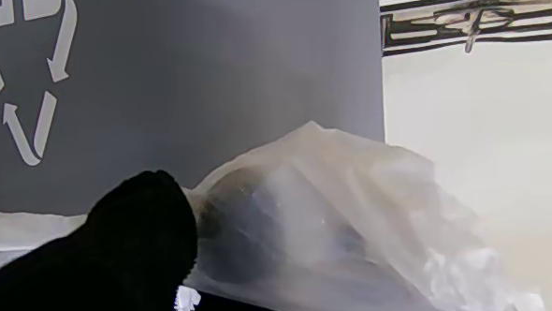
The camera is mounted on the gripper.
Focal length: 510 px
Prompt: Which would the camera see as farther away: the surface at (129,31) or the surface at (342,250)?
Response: the surface at (129,31)

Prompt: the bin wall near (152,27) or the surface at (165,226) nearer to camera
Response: the surface at (165,226)

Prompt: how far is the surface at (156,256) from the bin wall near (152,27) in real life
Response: 10.4 centimetres

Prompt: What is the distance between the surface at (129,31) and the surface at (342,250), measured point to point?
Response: 10.1 centimetres

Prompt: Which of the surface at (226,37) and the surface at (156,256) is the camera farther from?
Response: the surface at (226,37)

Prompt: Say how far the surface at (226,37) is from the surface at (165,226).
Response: 9.3 centimetres

